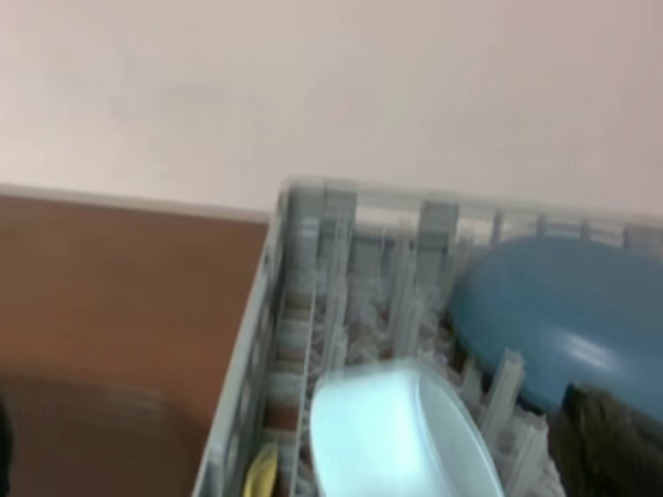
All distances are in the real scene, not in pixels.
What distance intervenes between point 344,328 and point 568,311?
179mm

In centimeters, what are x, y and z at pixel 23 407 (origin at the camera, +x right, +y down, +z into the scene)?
(-21.4, 11.1, 36.5)

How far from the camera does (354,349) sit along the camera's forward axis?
459 mm

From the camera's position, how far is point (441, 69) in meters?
0.58

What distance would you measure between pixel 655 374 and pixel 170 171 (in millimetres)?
498

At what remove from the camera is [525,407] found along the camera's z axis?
0.38m

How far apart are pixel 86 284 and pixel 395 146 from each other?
0.35 m

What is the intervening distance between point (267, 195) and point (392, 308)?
221mm

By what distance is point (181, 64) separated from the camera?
572mm

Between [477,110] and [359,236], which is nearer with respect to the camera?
[359,236]

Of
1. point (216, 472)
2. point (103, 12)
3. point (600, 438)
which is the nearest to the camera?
point (600, 438)

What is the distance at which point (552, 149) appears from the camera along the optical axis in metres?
0.62

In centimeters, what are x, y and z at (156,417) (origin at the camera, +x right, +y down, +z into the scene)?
(-12.2, 11.8, 37.7)

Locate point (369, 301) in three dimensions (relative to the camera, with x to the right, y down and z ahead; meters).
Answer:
(0.034, 0.049, 0.523)

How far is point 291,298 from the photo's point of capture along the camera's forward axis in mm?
512

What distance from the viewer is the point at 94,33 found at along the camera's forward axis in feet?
1.82

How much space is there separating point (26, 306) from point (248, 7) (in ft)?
1.17

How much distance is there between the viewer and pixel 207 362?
0.44 meters

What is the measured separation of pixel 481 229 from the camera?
0.56 m

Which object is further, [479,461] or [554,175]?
[554,175]

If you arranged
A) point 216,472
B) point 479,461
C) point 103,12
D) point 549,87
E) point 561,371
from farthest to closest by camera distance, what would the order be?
point 549,87 > point 103,12 > point 561,371 > point 479,461 > point 216,472

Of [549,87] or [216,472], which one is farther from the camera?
[549,87]

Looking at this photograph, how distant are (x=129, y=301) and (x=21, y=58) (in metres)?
0.31
